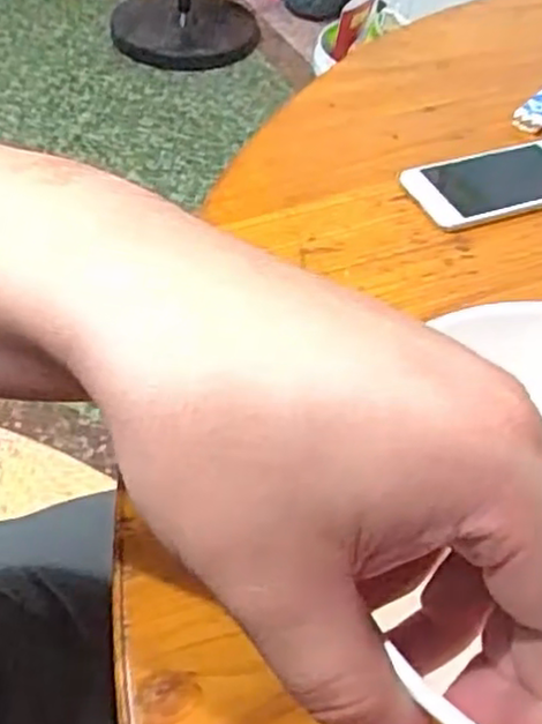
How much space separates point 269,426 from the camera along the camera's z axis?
16.1 centimetres

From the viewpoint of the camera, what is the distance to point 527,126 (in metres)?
0.594

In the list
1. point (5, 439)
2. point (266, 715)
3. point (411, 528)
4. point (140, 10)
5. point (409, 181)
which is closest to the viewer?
point (411, 528)

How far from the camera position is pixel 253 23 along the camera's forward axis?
95.13 inches

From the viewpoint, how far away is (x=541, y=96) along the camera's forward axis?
0.609 meters

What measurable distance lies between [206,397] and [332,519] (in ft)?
0.119

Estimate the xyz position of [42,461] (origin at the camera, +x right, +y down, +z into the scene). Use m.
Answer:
(-0.378, 0.165, 1.311)

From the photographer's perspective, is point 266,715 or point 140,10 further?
point 140,10

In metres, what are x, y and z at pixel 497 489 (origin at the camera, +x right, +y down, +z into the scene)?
(0.045, 0.025, 0.156)

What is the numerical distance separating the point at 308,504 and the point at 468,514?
0.107ft

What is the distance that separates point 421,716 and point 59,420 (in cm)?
122.2

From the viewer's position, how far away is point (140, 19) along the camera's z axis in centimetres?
232.6

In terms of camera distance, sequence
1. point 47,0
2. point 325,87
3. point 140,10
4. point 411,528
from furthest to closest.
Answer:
point 47,0
point 140,10
point 325,87
point 411,528

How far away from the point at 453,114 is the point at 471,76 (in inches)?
2.29

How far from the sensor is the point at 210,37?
2303 mm

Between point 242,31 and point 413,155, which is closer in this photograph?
point 413,155

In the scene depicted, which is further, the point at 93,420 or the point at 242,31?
the point at 242,31

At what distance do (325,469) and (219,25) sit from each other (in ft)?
7.889

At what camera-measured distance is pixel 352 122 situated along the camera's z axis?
1.984 feet

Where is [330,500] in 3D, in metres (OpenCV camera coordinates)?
(0.012, 0.028, 0.161)

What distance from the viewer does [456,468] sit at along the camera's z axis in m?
0.156

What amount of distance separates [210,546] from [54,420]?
48.29 inches

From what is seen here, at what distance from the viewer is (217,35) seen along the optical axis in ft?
7.563
